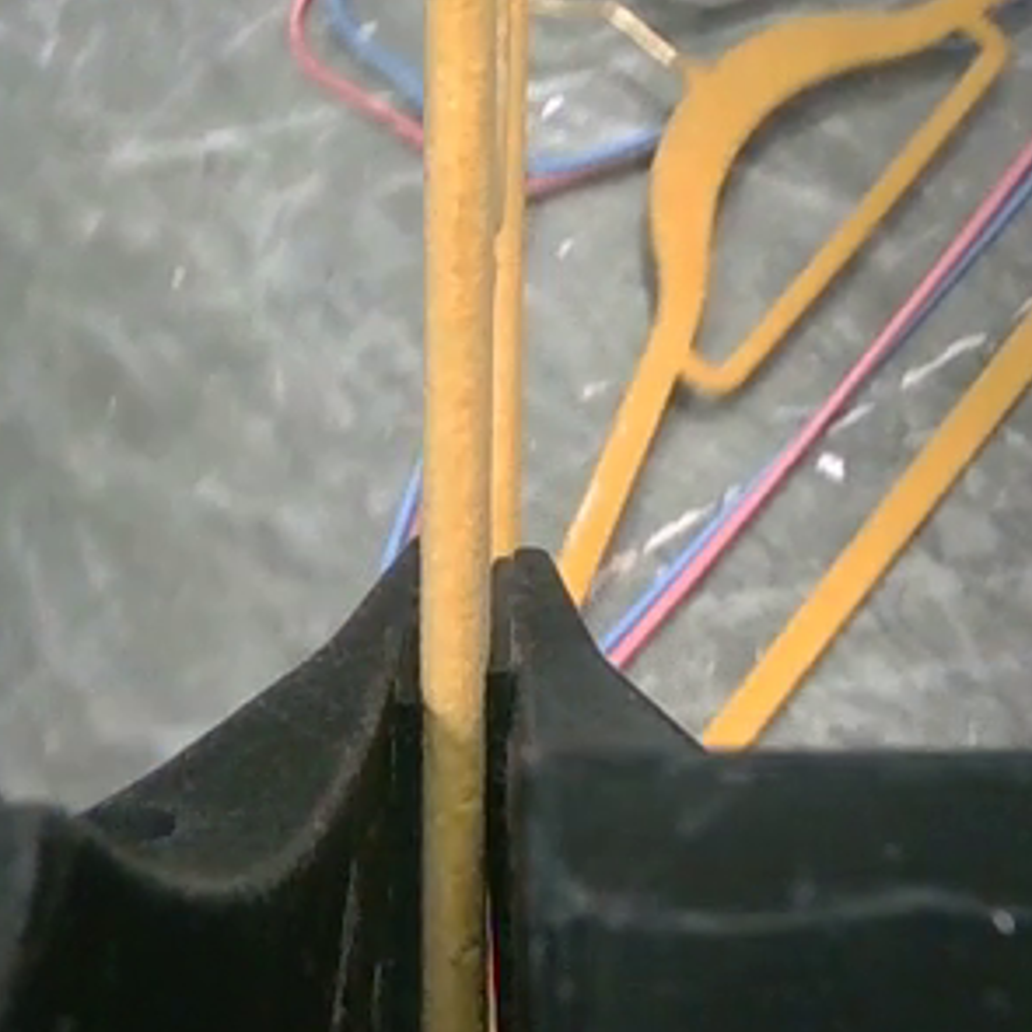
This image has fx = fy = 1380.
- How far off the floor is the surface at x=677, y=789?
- Approx. 360 millimeters.
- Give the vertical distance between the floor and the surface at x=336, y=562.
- Approx. 0 millimeters.
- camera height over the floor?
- Approx. 403 millimeters.
